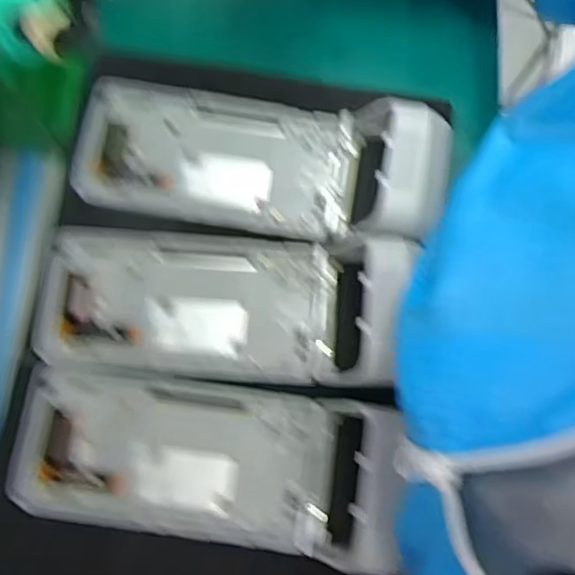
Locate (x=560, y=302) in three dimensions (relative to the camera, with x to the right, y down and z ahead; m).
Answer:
(0.095, 0.005, 0.204)

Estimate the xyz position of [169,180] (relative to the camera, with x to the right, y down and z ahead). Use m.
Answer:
(-0.076, -0.069, 0.377)

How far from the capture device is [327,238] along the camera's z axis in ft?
1.172

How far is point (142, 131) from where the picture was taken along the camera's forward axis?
38.3 cm

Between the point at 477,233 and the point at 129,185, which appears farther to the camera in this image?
the point at 129,185

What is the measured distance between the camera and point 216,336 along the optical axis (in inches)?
14.00

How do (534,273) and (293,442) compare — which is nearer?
(534,273)

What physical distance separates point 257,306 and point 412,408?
0.150 metres

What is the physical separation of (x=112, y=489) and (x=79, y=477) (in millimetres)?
20

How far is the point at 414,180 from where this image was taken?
1.088 ft

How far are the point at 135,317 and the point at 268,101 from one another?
0.164 m

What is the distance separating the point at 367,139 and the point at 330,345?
141 mm

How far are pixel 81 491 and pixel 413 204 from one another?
0.247 m

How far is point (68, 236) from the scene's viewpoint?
0.363 m

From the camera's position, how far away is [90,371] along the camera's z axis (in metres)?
0.345

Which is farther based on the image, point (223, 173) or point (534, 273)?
point (223, 173)

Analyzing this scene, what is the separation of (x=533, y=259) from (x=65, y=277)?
268 millimetres

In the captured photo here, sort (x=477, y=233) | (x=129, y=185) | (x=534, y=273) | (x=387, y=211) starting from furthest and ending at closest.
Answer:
(x=129, y=185)
(x=387, y=211)
(x=477, y=233)
(x=534, y=273)

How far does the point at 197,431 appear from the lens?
0.340 meters

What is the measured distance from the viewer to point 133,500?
332 mm

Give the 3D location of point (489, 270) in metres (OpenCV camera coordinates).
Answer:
(0.080, -0.007, 0.232)

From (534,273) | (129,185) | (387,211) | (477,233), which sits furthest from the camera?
(129,185)

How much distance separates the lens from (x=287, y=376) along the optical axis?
34.9cm
